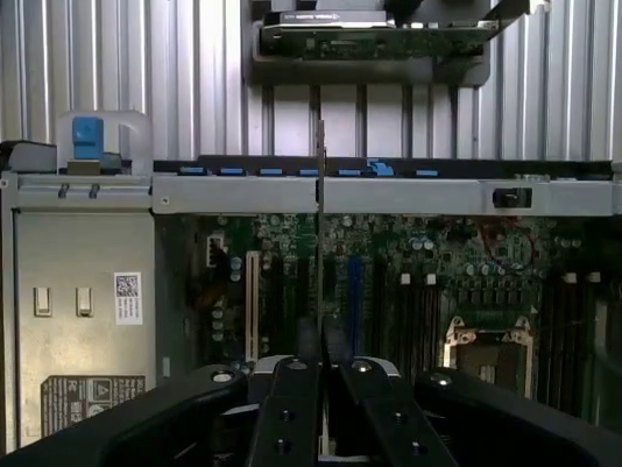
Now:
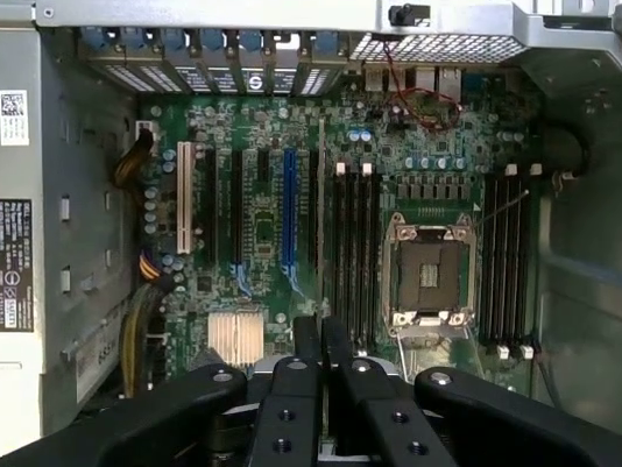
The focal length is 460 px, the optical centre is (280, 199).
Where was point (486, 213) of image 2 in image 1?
[543, 316]
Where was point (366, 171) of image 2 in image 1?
[430, 282]
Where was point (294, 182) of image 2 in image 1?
[358, 289]
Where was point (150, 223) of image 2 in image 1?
[218, 330]
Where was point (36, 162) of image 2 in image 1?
[150, 339]
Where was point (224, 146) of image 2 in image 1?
[289, 253]
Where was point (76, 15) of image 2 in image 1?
[190, 203]
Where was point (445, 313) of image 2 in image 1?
hidden
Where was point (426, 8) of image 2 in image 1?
[529, 192]
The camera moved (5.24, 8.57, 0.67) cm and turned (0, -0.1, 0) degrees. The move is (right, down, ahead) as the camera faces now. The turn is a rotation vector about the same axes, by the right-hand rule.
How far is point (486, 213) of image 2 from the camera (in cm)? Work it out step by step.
In image 1: (543, 316)
Lens distortion: small
Corrected for the turn = (543, 316) rotated by (0, 0.1, 0) degrees = (544, 316)
Parallax in y = 316 - 213 = 103 px
Pixels from centre = 316 - 199 = 117 px
Depth = (focal length * move down - pixels from centre * move ahead) / parallax = (460 * 8.57 - 117 * 0.67) / 103 = (3942.2 - 78.39) / 103 = 3863.81 / 103 = 37.5 cm
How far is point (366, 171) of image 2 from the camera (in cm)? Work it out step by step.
In image 1: (430, 282)
Lens distortion: small
Corrected for the turn = (430, 282) rotated by (0, 0.1, 0) degrees = (431, 282)
Parallax in y = 282 - 171 = 111 px
Pixels from centre = 282 - 199 = 83 px
Depth = (focal length * move down - pixels from centre * move ahead) / parallax = (460 * 8.57 - 83 * 0.67) / 111 = (3942.2 - 55.61) / 111 = 3886.59 / 111 = 35.0 cm
